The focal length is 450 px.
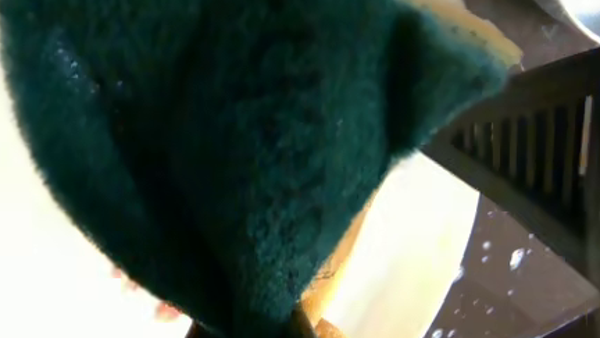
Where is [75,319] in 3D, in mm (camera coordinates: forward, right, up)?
(121, -62, -42)

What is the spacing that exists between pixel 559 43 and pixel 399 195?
0.317 feet

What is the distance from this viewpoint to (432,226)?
0.17 metres

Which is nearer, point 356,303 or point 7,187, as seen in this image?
point 7,187

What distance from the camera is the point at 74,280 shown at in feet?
0.39

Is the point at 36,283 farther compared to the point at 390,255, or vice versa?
the point at 390,255

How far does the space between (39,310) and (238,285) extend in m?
0.08

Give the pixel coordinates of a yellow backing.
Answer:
(332, 273)

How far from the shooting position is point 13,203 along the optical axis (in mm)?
106

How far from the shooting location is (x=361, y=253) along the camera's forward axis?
0.16 meters

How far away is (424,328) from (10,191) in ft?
0.49

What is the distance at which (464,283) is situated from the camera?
0.20 meters

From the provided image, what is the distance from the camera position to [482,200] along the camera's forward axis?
190 millimetres

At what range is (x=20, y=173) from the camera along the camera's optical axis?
0.346ft

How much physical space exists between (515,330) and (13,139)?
0.22 metres

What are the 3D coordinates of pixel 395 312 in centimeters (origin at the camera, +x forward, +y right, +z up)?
(17.2, 3.5, -5.3)

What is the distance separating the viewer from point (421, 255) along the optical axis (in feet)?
0.56
